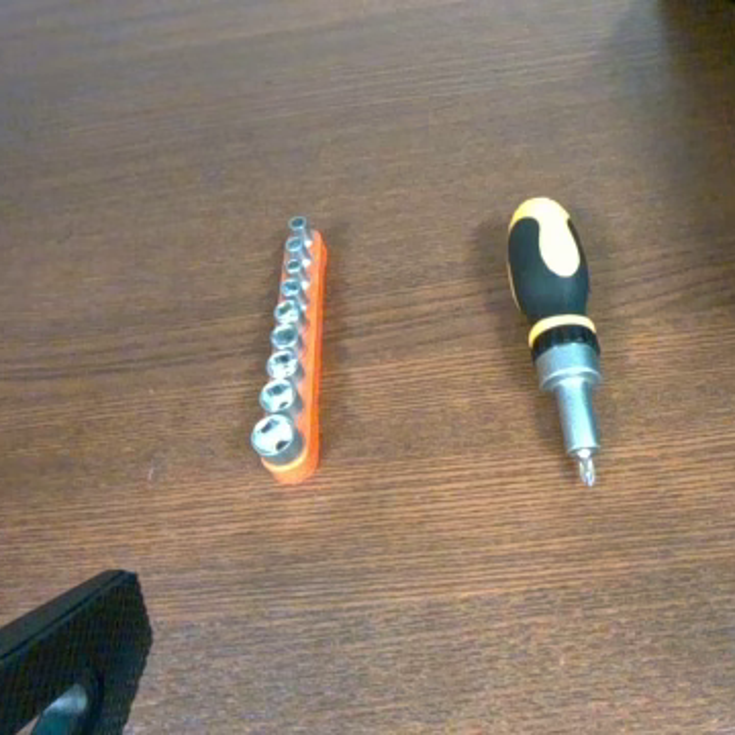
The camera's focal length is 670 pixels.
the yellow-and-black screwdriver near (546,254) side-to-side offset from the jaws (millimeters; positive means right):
32
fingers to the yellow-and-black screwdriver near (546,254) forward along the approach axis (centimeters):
17.1
